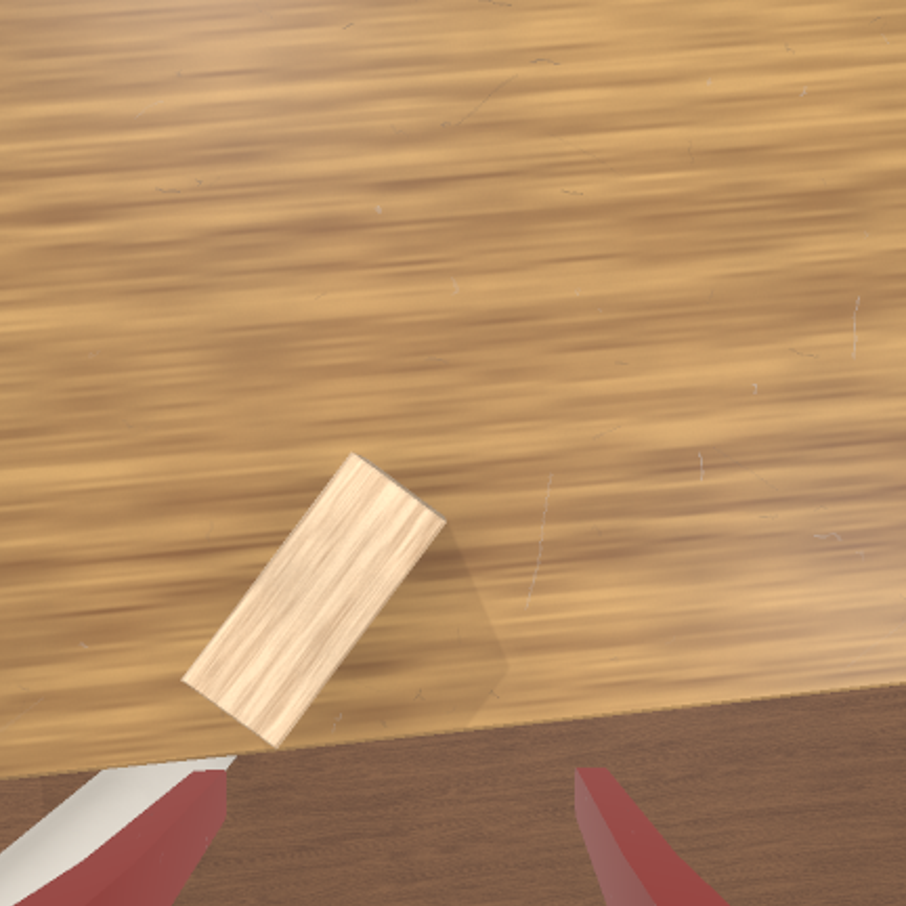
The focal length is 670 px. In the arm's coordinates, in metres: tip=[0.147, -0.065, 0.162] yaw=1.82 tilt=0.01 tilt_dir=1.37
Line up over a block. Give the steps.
Block: pixel (315, 598)
Spot straight below the gripper: (420, 649)
Offset right in the image ≈ -0.032 m
Offset up in the image ≈ 0.027 m
Image right, in the arm's axes = (cos(yaw), sin(yaw)) = (cos(1.82), sin(1.82)) = (-0.247, 0.969)
Image up, in the arm's axes = (-sin(yaw), cos(yaw)) = (-0.969, -0.247)
Move = offset right × image right + offset up × image up = -0.032 × (-0.247, 0.969) + 0.027 × (-0.969, -0.247) = (-0.018, -0.038) m
New position = tip + move = (0.147, -0.065) + (-0.018, -0.038) = (0.129, -0.103) m
Length of the move = √((-0.018)² + (-0.038)²) = 0.042 m
Lined up to begin with (within 0.02 m)? 0.042 ≥ 0.02, so no
